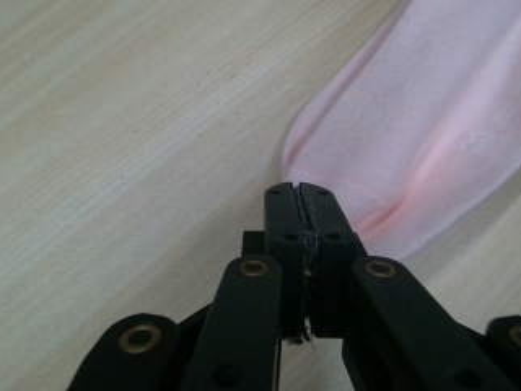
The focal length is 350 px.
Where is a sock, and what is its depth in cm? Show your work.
Position in the image: (458, 123)
Edges: (385, 25), (517, 166)
Apparent size = sqrt((517 - 385)**2 + (166 - 25)**2) = 193 px
True size ~ 7.5 cm
Depth = focal length * true size / apparent size = 350 * 7.5 / 193 = 13.6 cm
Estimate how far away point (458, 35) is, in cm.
13.8
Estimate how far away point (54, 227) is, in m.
0.129
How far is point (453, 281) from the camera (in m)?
0.129
